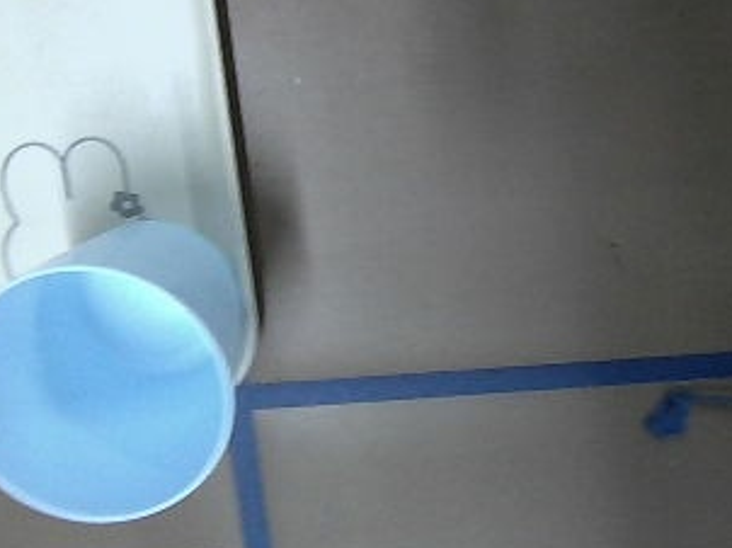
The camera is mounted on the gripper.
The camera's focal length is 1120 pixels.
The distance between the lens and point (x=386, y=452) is 41.7cm.
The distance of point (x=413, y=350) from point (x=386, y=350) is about 0.9cm.
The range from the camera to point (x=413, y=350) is 40.5cm.
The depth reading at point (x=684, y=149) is 37.6cm.
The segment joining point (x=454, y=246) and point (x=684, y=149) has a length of 8.6cm.
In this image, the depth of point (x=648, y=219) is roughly 38.4cm.
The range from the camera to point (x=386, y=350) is 40.5cm.
